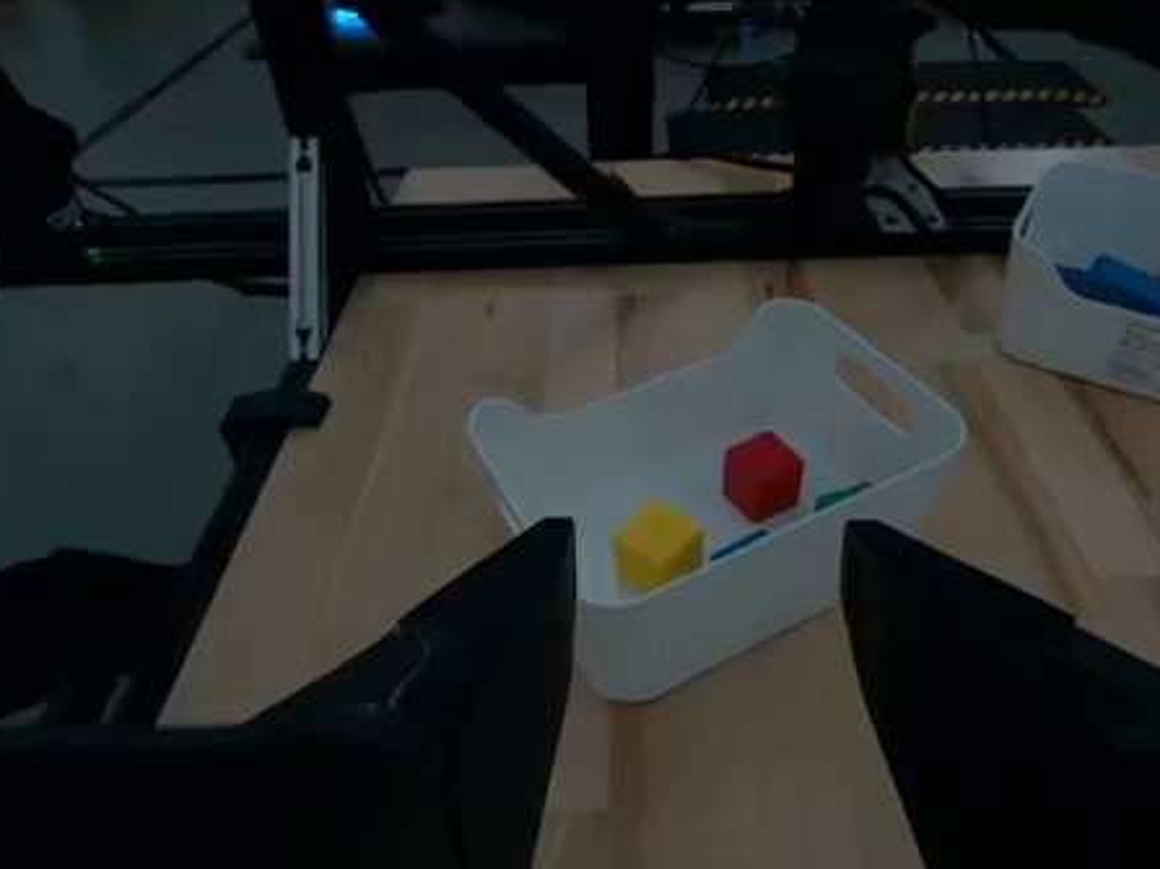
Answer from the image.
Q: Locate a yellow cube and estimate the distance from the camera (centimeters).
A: (660, 546), 36.7cm
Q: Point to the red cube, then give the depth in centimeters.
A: (764, 476), 41.6cm
